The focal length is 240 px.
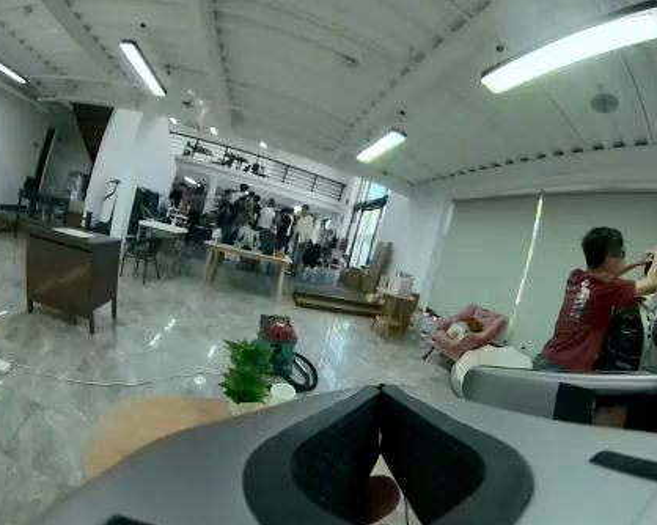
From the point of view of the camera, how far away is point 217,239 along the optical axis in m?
3.671

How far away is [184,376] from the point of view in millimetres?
1597

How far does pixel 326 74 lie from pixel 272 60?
59.2 centimetres

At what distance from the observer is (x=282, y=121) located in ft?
11.729

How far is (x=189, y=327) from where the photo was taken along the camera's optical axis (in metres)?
2.344

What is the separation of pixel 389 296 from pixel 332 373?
1570 millimetres

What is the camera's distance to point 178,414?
743 millimetres

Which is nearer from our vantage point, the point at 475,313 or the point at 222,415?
the point at 222,415

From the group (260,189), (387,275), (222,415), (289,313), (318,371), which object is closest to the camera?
(222,415)

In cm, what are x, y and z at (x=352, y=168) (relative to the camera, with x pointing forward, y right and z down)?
(441.1, 42.6, -180.5)

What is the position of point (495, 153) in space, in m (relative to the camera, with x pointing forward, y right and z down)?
(2.429, 2.091, -1.456)

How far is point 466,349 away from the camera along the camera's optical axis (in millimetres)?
2296

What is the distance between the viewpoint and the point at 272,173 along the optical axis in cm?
651.9

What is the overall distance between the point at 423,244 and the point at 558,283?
96.53 inches

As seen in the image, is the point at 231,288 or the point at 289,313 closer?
the point at 289,313

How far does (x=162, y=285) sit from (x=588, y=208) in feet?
18.391

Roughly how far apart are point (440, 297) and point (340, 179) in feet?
15.331

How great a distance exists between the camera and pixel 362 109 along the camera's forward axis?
2640 millimetres

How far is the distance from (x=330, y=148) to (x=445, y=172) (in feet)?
6.829

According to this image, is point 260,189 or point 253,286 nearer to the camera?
point 253,286

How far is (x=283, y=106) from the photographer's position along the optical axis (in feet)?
10.087

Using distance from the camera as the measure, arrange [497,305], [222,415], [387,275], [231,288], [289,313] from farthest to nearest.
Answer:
[387,275] → [231,288] → [289,313] → [497,305] → [222,415]

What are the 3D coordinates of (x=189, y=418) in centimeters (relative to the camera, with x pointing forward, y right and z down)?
(73.8, -52.5, 55.0)
